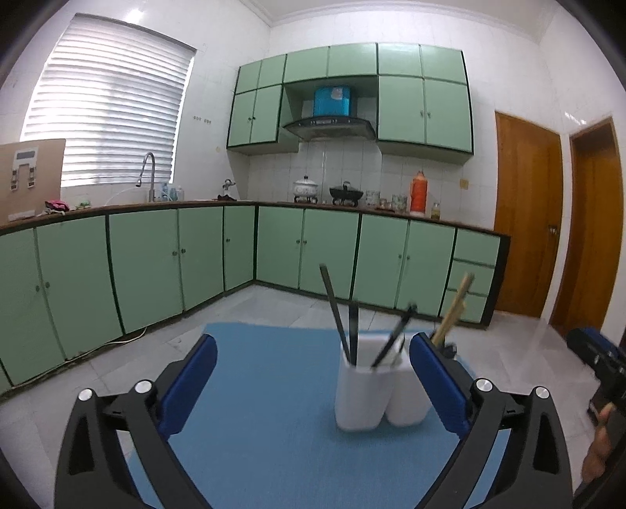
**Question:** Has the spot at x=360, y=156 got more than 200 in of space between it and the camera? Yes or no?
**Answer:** no

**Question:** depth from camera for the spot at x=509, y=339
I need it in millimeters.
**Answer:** 1369 mm

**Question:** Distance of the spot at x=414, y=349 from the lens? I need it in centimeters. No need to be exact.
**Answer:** 10 cm

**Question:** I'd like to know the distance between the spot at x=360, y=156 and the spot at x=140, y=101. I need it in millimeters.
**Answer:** 2058 mm

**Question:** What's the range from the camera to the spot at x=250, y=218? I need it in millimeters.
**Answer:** 2034 mm

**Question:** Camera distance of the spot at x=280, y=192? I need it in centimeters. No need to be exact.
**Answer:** 254 cm

